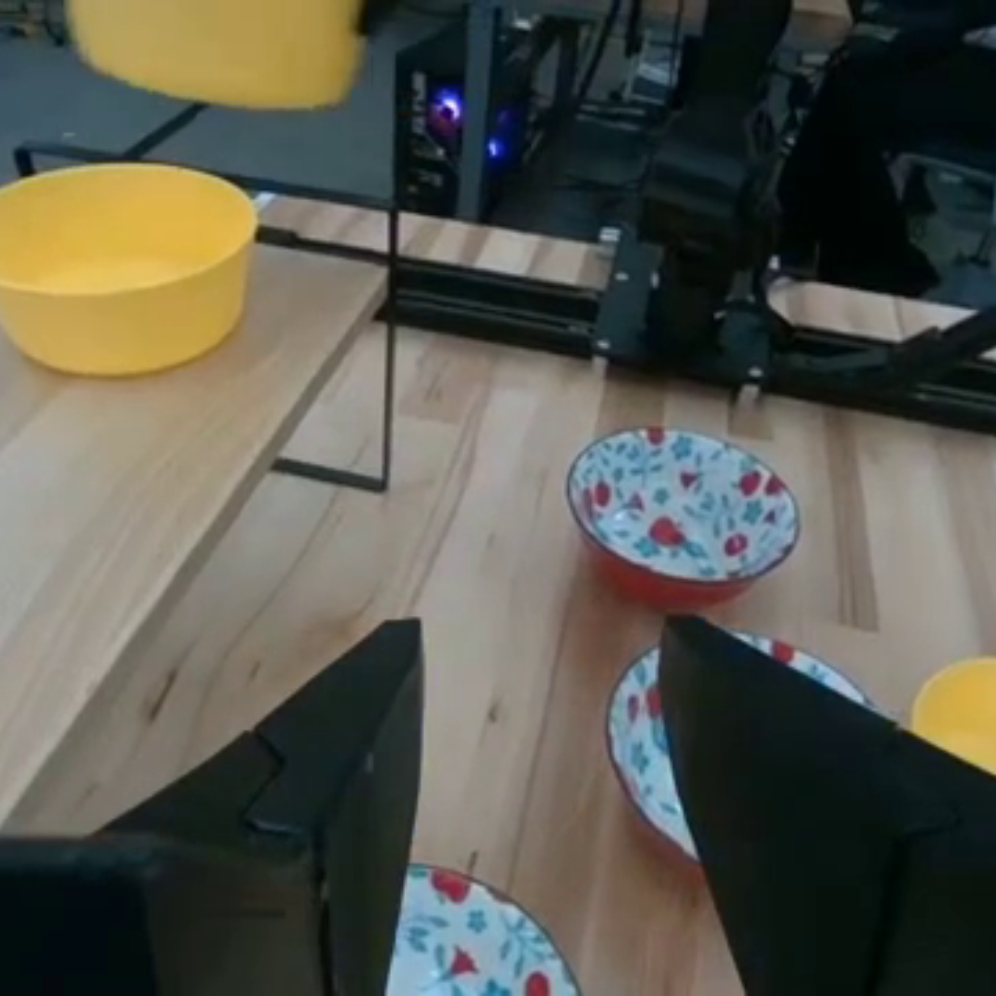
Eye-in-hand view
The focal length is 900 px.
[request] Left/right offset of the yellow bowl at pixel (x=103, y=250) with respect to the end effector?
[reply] left by 17.6 cm
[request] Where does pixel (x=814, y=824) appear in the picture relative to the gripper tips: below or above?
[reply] below
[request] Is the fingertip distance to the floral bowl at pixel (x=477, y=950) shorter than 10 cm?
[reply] no
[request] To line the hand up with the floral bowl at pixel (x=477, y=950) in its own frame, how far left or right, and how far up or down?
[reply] left by 0.7 cm; down by 19.7 cm
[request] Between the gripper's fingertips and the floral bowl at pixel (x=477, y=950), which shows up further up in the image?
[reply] the gripper's fingertips
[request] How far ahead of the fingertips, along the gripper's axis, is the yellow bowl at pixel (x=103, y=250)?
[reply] approximately 32.1 cm
